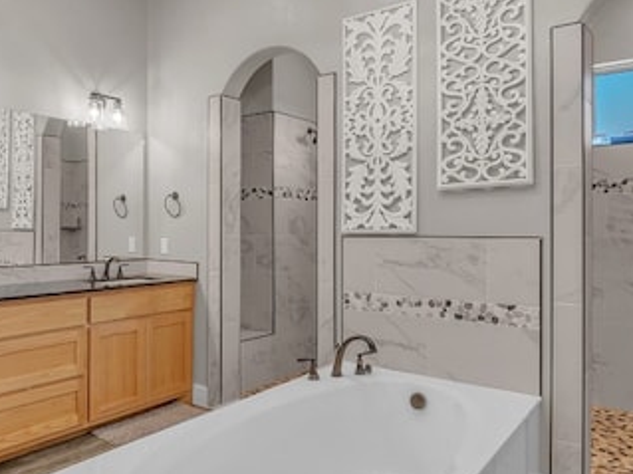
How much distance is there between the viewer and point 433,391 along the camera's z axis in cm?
240

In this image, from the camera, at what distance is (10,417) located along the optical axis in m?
2.73

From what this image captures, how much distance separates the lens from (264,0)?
11.0 feet

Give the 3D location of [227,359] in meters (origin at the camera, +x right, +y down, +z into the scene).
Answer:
(-0.61, 0.83, 3.66)

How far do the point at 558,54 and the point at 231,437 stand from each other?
2.05 m

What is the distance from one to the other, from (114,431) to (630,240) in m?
3.41

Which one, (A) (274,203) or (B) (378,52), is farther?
(A) (274,203)

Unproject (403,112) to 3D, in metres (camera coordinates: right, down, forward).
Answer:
(0.44, -0.63, 2.79)

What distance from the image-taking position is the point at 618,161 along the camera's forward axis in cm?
359

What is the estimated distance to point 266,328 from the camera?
14.2 feet

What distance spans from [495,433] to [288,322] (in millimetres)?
2579

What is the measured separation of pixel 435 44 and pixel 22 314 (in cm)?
249

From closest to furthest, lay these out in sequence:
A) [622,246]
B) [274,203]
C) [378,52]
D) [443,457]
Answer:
1. [443,457]
2. [378,52]
3. [622,246]
4. [274,203]

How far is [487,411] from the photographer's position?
7.16 feet

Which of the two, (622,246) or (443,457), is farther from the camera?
(622,246)

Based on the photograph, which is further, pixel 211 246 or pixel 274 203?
pixel 274 203

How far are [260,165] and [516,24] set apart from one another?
2437 millimetres

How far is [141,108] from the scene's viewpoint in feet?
13.2

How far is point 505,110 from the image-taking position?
248 centimetres

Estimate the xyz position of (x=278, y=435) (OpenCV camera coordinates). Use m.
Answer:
(-0.15, 0.79, 2.15)

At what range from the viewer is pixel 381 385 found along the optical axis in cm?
250

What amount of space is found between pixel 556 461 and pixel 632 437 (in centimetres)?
113

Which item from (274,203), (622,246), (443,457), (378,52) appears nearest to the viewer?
(443,457)
